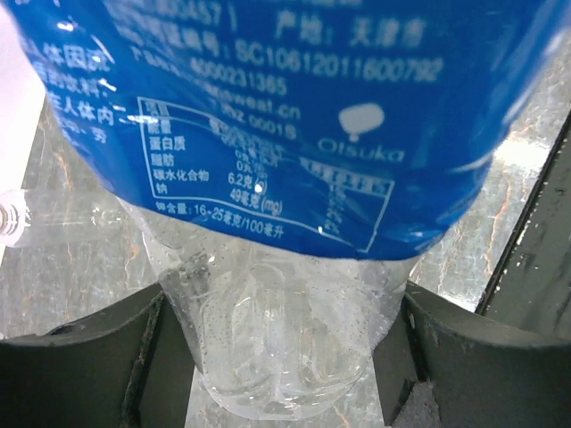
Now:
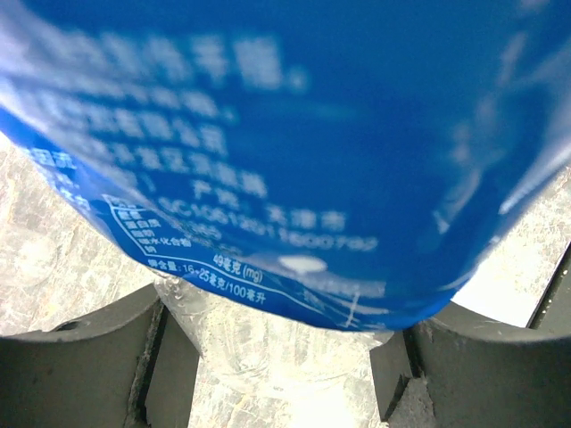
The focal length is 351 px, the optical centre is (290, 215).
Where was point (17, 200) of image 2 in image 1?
[70, 169]
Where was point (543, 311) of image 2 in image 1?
[559, 151]
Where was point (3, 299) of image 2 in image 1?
[96, 250]
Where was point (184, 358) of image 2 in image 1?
on the gripper
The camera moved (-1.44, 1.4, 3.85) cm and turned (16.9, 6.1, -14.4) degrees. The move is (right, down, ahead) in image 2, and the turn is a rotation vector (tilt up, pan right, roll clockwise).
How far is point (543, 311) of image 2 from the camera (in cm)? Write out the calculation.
Match in image 1: (559, 151)
Lens distortion: small
With the camera's turn undone = (559, 151) rotated by (-16.9, -6.1, 14.4) degrees = (502, 316)
Shift in x = 502 − 543 = -41 px
Pixels from centre = 502 − 290 = 212 px
Depth = (focal length × move right − pixels from centre × move ahead) ÷ shift = (351 × (-1.44) − 212 × 3.85) ÷ (-41) = (-505.44 − 816.2) ÷ (-41) = -1321.64 ÷ (-41) = 32.2 cm
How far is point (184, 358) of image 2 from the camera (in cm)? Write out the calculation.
Match in image 1: it moves with the camera, so can't triangulate
Estimated depth ≈ 10.3 cm
